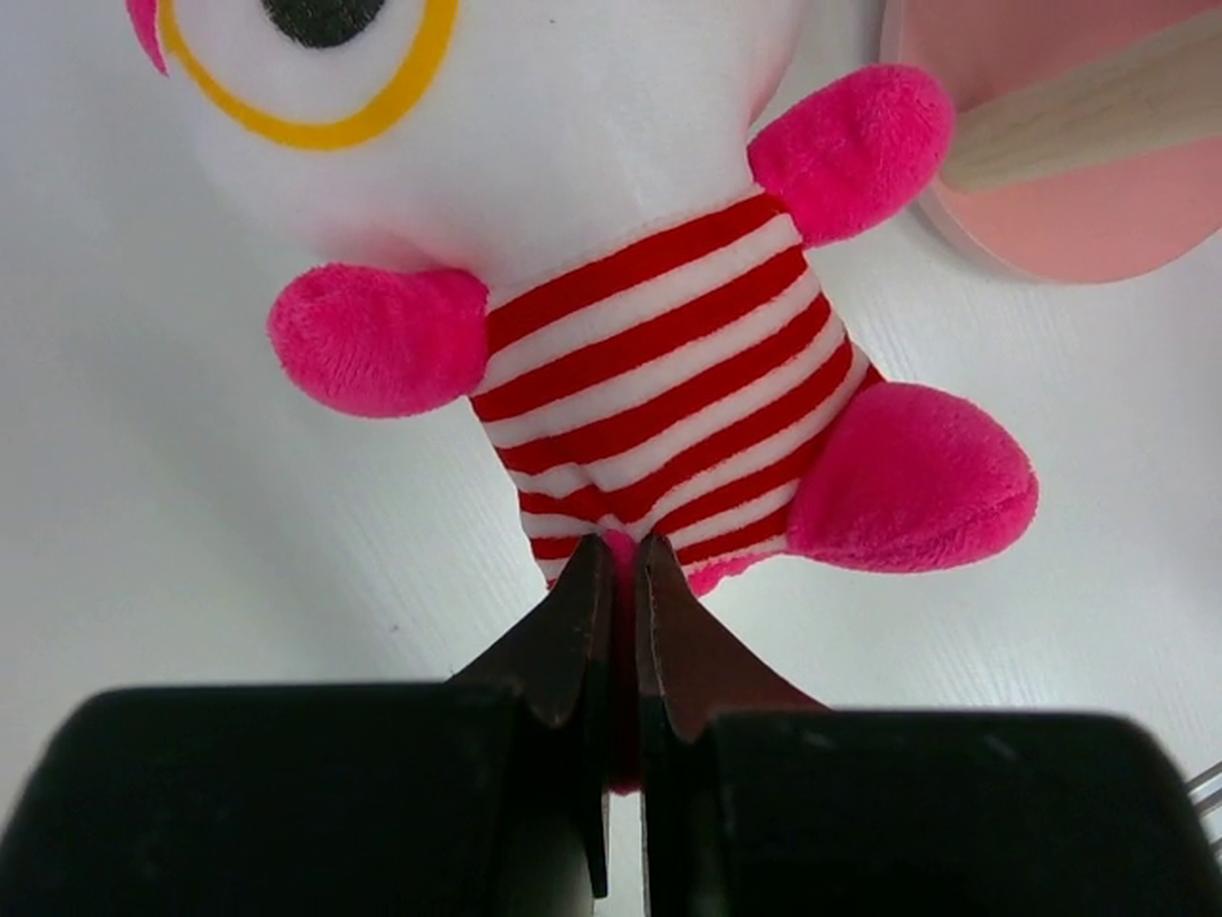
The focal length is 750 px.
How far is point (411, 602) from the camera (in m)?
0.313
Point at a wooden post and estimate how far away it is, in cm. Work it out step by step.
Location: (1070, 113)
Endpoints: (1075, 68), (1097, 163)
Size in pixels = √((1097 − 1075)² + (163 − 68)²) = 98 px
Real size ≈ 2.8 cm
Depth = focal length × real size ÷ size in pixels = 750 × 2.8 ÷ 98 = 21.4 cm
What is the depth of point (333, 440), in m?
0.296
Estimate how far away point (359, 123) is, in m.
0.113
